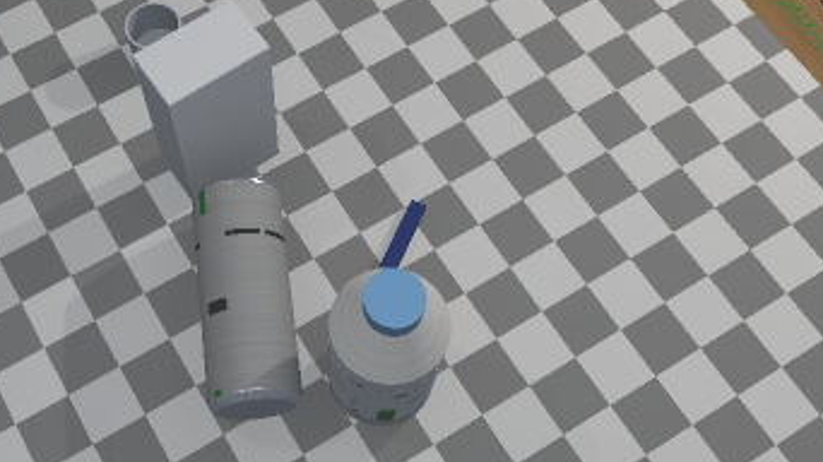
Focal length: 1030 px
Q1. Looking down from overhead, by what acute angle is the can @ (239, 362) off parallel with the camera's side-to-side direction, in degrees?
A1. 81°

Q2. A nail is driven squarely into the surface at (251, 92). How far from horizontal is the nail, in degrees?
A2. 0°

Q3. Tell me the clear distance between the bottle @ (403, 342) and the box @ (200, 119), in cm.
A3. 12.4cm

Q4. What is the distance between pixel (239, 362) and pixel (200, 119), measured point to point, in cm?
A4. 13.5cm

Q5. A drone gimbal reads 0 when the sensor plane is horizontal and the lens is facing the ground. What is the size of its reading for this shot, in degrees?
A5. 24°

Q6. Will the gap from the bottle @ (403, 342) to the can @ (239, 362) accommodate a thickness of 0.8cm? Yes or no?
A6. yes

